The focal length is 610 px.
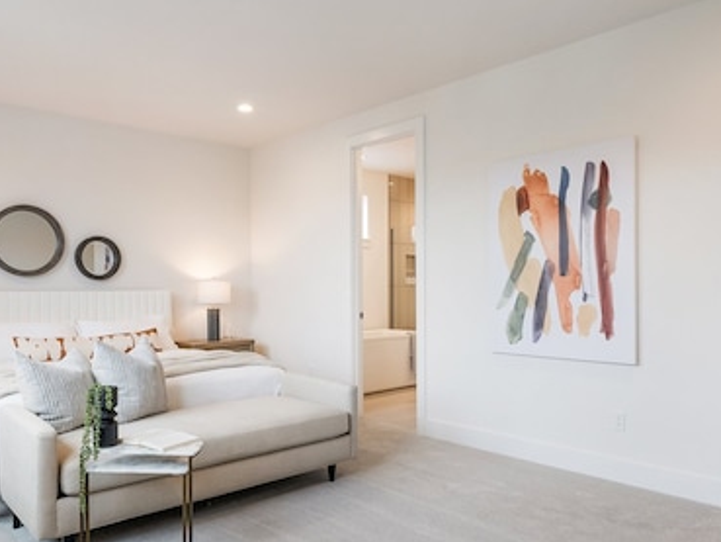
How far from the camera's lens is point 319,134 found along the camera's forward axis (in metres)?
5.71

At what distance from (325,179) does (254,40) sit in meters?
1.98

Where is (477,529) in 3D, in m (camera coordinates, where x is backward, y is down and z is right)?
(-2.89, 1.24, 0.56)

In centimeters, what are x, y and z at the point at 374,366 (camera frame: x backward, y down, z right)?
(-645, 102, 14)

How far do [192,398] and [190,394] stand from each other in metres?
0.03

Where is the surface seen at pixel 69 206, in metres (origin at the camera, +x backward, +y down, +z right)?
(-5.34, -0.56, -2.57)

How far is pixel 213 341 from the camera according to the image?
589cm

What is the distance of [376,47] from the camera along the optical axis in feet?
12.8

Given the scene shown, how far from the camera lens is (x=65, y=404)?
2.99 meters

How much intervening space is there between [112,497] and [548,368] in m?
2.67

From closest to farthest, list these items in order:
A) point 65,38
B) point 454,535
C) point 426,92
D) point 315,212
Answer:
point 454,535 < point 65,38 < point 426,92 < point 315,212

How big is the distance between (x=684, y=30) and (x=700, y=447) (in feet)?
7.39

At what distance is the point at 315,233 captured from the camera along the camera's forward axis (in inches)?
225

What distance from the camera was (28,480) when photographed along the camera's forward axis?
101 inches

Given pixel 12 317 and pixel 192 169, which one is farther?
pixel 192 169

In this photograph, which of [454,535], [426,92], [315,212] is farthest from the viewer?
[315,212]

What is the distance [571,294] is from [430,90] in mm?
1952

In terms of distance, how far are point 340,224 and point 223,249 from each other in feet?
5.08

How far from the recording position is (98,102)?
497cm

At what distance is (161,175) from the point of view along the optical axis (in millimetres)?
5912

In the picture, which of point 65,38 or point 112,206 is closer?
point 65,38

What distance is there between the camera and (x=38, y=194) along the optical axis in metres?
5.17

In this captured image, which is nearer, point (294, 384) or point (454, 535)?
point (454, 535)
